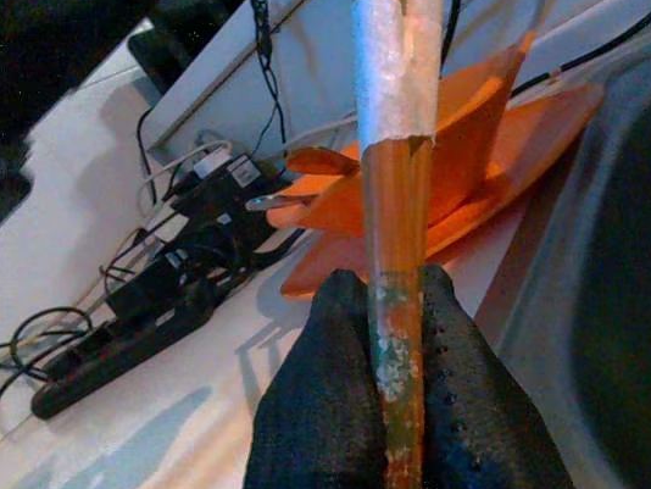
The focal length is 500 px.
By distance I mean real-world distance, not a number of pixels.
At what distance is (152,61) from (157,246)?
297 millimetres

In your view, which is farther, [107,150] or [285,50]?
[107,150]

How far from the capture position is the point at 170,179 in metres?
0.73

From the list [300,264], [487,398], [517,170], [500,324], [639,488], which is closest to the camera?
[487,398]

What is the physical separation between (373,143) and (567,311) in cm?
13.1

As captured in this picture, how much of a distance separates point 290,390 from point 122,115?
824 millimetres

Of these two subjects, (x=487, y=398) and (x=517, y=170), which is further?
(x=517, y=170)

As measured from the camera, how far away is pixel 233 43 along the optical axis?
59.3cm

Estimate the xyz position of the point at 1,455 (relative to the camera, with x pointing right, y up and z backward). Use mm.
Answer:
(-357, -234, -559)

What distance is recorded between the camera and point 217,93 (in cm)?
67.8

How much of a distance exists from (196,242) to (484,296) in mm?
385

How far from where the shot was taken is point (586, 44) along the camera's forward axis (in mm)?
402

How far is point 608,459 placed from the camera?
0.12 meters

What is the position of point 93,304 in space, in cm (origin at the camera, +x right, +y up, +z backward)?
(-32.0, -8.3, -69.4)

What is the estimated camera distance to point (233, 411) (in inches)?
10.59

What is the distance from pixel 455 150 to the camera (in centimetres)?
25.6

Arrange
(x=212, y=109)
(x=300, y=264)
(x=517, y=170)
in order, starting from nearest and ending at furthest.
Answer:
(x=517, y=170)
(x=300, y=264)
(x=212, y=109)

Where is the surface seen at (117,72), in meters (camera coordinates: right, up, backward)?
(-0.334, 0.277, -0.813)

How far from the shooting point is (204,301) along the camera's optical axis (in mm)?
496

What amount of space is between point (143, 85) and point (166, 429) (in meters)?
0.67

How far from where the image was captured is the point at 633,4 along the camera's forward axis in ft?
1.24

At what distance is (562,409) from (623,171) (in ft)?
0.56

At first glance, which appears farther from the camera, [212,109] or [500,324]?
[212,109]
